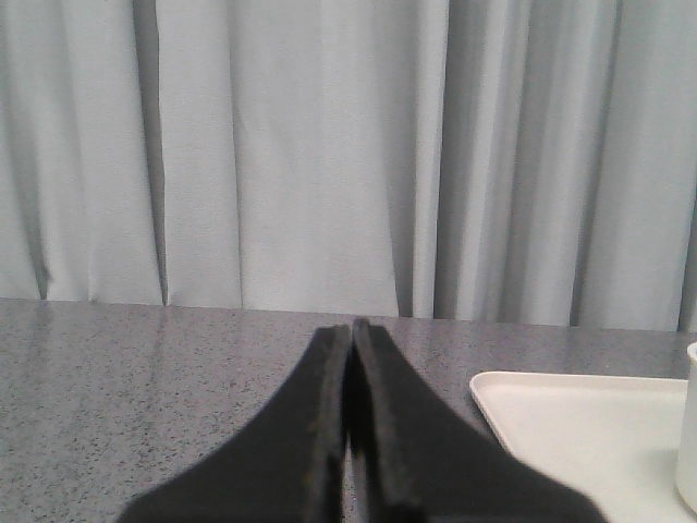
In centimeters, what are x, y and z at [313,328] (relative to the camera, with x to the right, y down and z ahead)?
(-4.0, 10.0, 58.4)

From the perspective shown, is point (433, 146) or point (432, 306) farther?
point (432, 306)

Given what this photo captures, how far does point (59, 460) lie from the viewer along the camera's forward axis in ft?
1.042

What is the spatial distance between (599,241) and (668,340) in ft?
0.459

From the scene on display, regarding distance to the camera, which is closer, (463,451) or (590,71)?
(463,451)

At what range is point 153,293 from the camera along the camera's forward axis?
0.630m

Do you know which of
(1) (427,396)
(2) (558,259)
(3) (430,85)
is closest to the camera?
(1) (427,396)

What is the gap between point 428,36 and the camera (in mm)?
607

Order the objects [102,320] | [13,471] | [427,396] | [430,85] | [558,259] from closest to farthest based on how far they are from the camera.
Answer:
[427,396] < [13,471] < [102,320] < [430,85] < [558,259]

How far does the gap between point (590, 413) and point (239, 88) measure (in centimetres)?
48.2

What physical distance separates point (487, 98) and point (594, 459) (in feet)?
1.366

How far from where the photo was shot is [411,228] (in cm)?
65.2

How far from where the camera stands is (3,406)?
0.376m

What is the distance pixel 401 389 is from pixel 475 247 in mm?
588

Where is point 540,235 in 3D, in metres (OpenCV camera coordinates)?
(0.236, -0.002, 0.661)

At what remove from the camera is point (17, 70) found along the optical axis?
0.594 metres

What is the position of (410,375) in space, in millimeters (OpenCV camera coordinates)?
(11, 25, 96)

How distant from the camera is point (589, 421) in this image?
406mm

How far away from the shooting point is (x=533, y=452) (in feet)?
1.169

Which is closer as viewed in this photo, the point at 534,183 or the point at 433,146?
the point at 433,146

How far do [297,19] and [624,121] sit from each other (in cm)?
41.3

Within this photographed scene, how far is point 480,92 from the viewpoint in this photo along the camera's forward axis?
637mm

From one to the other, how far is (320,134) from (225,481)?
56.6 cm
